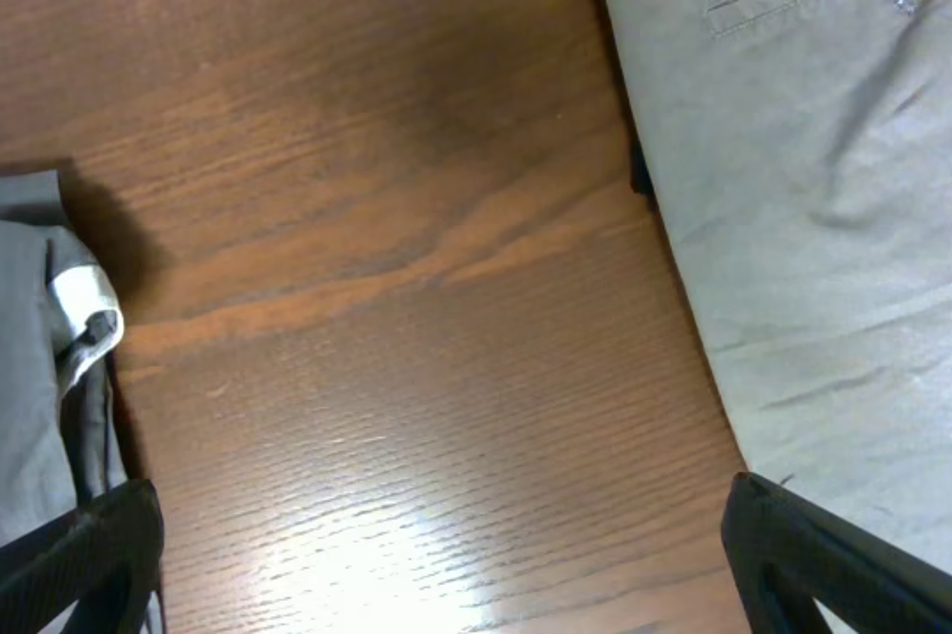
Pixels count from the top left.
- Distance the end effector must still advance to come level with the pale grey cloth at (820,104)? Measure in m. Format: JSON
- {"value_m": 0.17}
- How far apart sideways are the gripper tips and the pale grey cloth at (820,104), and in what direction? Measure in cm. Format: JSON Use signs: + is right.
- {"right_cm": 15}
